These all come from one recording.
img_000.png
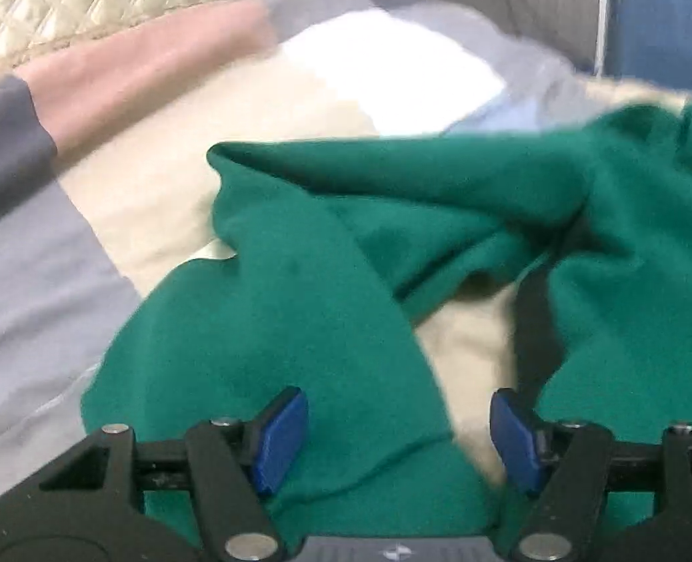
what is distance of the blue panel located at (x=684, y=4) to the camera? About 92.4 centimetres.
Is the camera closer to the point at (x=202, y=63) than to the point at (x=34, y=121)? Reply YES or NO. NO.
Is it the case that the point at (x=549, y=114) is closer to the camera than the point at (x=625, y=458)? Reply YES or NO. NO.
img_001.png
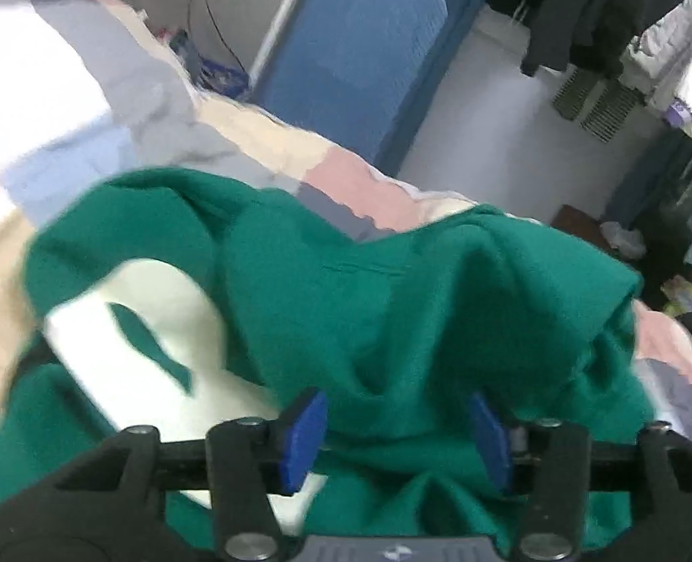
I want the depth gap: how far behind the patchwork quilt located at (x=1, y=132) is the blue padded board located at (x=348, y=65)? About 102.3 centimetres.
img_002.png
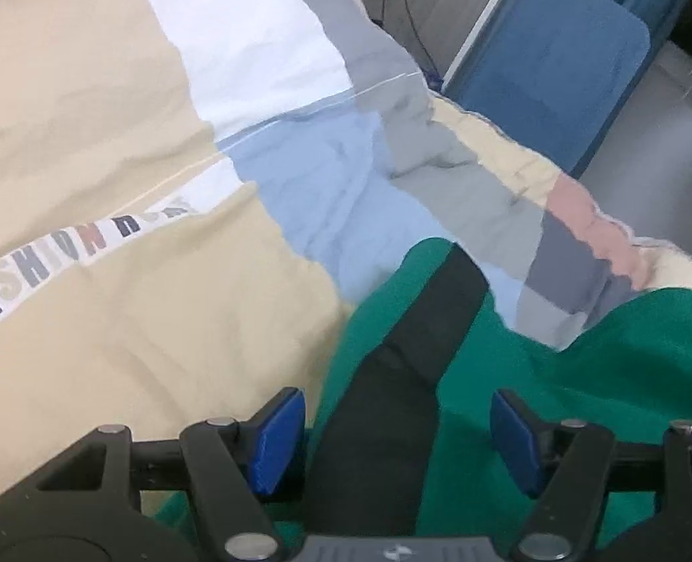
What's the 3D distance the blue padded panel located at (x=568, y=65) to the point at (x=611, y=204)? About 126.8 centimetres.
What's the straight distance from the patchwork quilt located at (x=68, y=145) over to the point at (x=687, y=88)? About 241.1 centimetres.
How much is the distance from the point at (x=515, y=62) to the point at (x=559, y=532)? About 141.8 centimetres.
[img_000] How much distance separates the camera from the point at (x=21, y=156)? About 28.5 centimetres.
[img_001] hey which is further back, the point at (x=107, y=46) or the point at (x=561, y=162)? The point at (x=561, y=162).
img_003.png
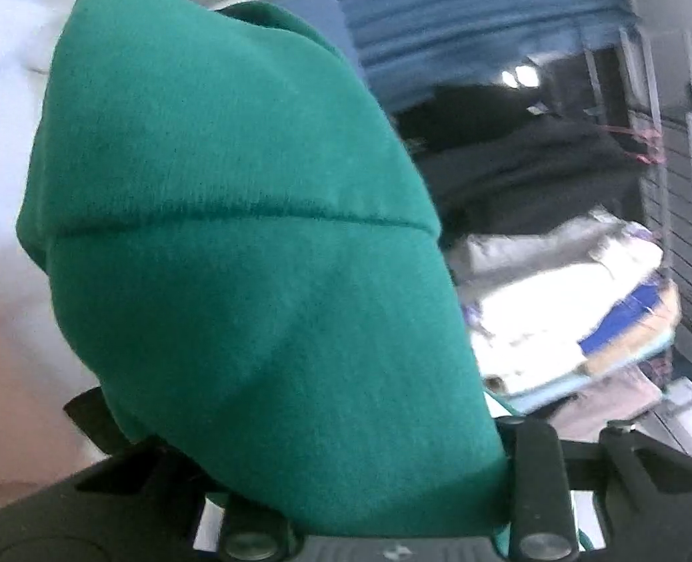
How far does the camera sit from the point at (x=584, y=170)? About 140.2 centimetres.
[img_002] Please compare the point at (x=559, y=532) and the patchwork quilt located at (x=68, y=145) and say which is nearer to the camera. The point at (x=559, y=532).
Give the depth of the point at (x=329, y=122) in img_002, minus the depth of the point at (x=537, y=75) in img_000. -6.7 centimetres.
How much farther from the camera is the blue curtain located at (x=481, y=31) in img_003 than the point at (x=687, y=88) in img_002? 42.0 centimetres.
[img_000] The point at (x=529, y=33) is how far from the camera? About 120.9 centimetres.
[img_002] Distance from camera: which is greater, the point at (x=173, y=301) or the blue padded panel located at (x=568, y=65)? The blue padded panel located at (x=568, y=65).
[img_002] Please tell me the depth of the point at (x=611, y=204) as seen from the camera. About 222.5 centimetres.
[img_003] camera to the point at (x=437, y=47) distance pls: About 221.0 centimetres.
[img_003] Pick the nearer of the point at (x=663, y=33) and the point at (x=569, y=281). The point at (x=569, y=281).
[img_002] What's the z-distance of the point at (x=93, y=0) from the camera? About 26.6 centimetres.
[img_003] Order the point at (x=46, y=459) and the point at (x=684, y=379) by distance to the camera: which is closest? The point at (x=46, y=459).
